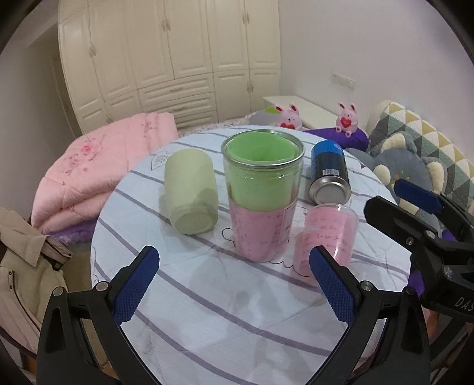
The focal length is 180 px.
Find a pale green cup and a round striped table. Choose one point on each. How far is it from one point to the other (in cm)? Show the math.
Pale green cup: pixel (189, 192), depth ≈ 21.5 cm
Round striped table: pixel (207, 311), depth ≈ 16.4 cm
Gap across the image ≈ 12.8 cm
Depth gap = 21.5 − 16.4 = 5.1 cm
Distance = √(gap across the image² + depth gap²) = √(12.8² + 5.1²) = 13.8 cm
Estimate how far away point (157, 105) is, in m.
1.649
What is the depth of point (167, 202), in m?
0.221
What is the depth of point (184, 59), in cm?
140.6
